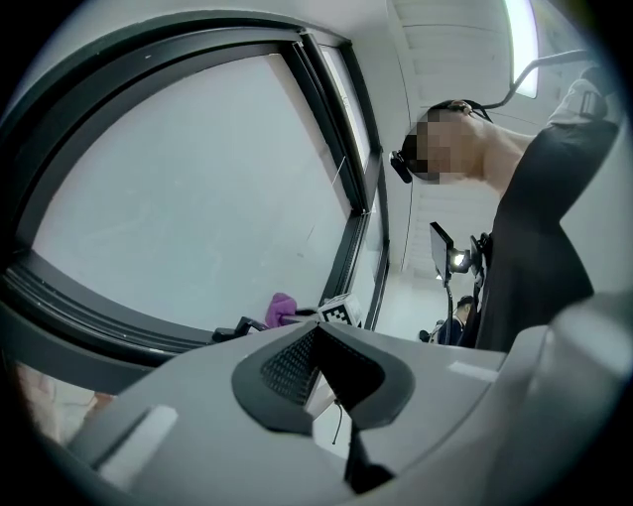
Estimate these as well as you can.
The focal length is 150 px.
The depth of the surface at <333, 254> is 30.1 in.
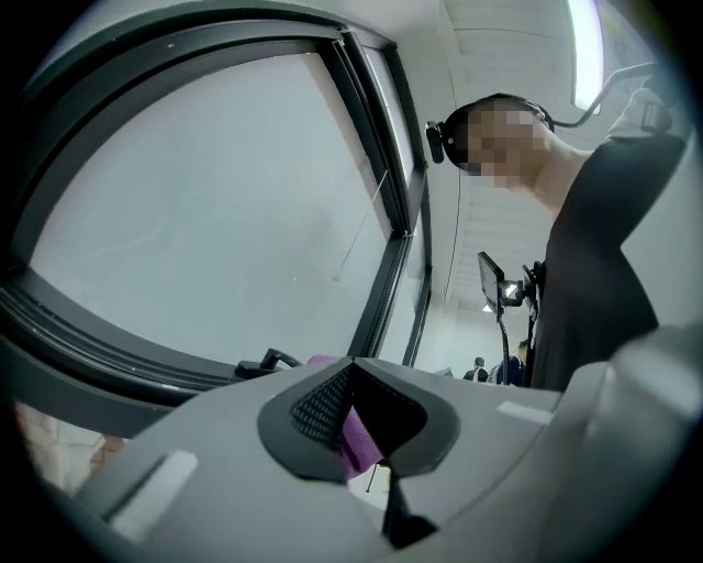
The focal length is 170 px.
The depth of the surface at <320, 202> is 15.8 in.
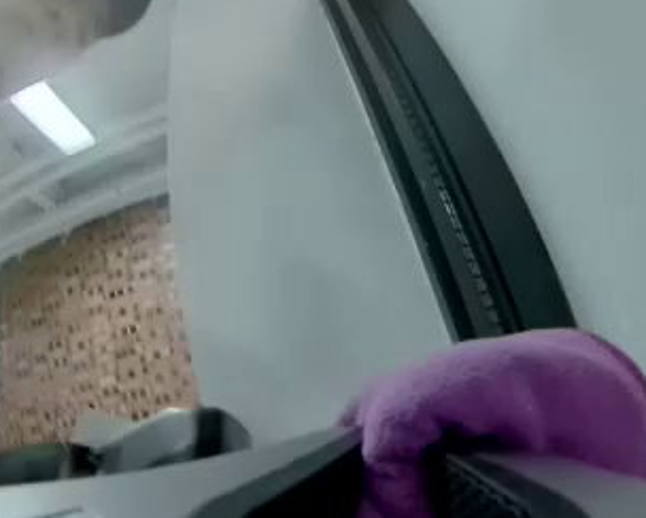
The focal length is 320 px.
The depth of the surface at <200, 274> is 14.8 in.
